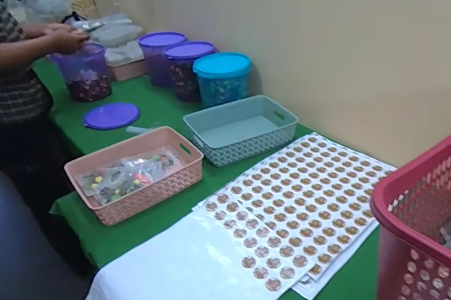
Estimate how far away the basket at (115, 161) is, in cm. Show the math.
Endpoints: (81, 198), (194, 145)
Real size ≈ 35.3 cm
Size in the image = √((194 − 81)² + (198 − 145)²) = 125 px
Focal length ≈ 330 px
Depth = focal length × real size / size in the image = 330 × 35.3 / 125 = 93.2 cm
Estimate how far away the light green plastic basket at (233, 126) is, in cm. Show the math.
Endpoints: (194, 144), (291, 112)
Real size ≈ 33.6 cm
Size in the image = √((291 − 194)² + (144 − 112)²) = 102 px
Depth = focal length × real size / size in the image = 330 × 33.6 / 102 = 108.7 cm
